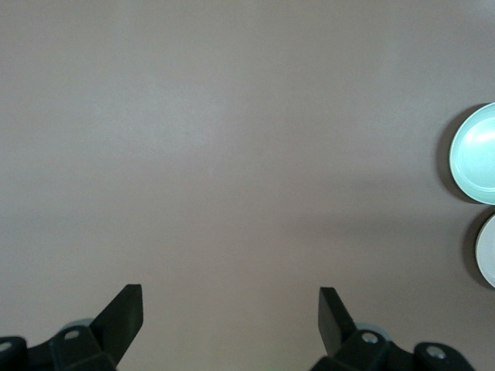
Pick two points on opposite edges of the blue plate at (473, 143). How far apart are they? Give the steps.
True span ~ 15.9 cm
Opposite edges: (472, 114), (472, 198)
Span in pixels = 198 - 114 = 84 px
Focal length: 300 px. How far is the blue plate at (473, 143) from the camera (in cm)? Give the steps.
Distance from the camera = focal length * true span / span in pixels = 300 * 15.9 / 84 = 56.8 cm
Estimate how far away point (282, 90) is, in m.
0.588
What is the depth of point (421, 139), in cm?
58.8
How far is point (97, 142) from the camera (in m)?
0.620
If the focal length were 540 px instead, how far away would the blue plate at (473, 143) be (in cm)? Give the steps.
Distance from the camera = focal length * true span / span in pixels = 540 * 15.9 / 84 = 102.2 cm
